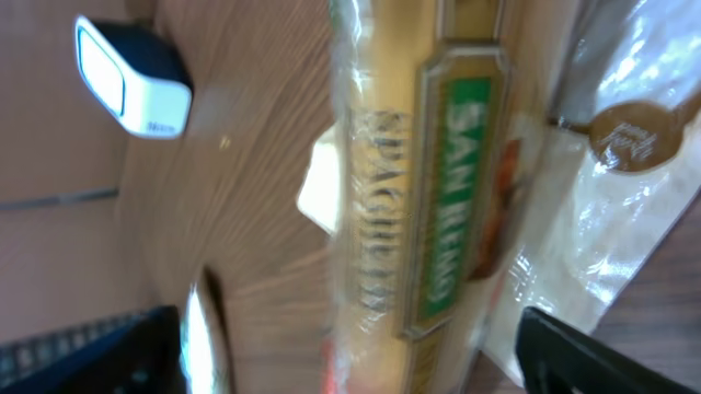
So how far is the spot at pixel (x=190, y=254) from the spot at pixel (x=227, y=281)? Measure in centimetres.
They're about 13.1 cm apart.

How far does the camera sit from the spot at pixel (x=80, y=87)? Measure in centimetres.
Roughly 55.9 cm from the viewpoint.

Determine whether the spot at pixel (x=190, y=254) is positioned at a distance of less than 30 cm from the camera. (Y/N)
N

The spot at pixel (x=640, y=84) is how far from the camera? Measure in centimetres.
I'd say 11.5 cm.

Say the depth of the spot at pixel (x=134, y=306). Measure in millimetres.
1005 mm from the camera.

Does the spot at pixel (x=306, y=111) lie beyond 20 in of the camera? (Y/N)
N

